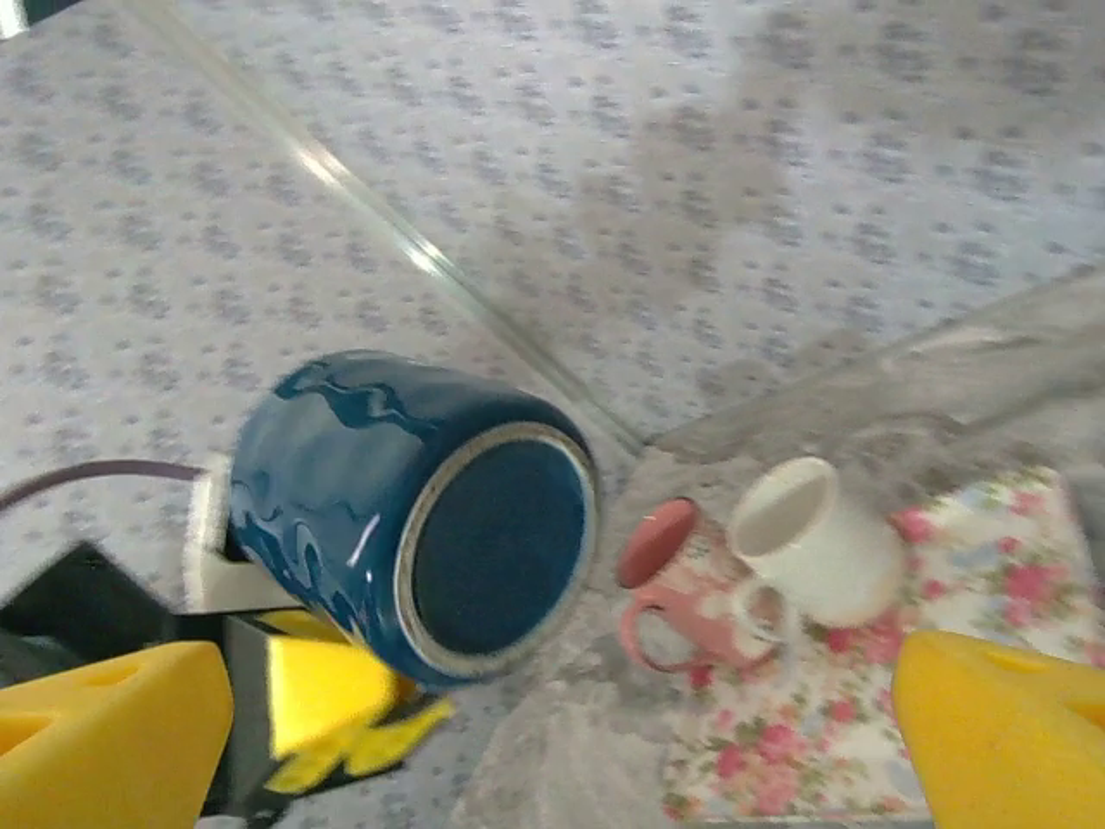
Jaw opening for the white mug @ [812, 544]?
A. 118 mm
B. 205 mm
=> A
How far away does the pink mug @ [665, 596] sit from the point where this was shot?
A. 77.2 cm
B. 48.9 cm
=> B
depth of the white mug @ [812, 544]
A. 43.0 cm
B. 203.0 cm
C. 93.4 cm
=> A
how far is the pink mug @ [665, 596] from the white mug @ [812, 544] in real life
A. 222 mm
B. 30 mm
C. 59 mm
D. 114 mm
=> D
